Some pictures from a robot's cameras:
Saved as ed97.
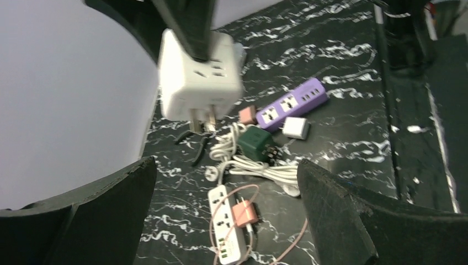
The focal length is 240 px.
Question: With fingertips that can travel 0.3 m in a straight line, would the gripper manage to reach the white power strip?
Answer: No.

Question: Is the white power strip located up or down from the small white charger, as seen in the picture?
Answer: Down.

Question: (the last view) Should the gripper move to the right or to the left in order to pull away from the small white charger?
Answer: Right.

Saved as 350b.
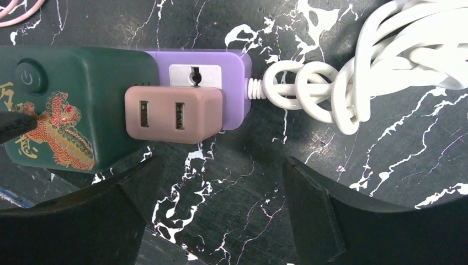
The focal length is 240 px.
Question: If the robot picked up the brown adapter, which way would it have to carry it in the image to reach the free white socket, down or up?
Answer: Up.

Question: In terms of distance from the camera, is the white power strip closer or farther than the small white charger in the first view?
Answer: Farther.

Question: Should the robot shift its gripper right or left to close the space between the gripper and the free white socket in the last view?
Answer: Left.

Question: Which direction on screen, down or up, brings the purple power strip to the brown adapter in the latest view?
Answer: Down.

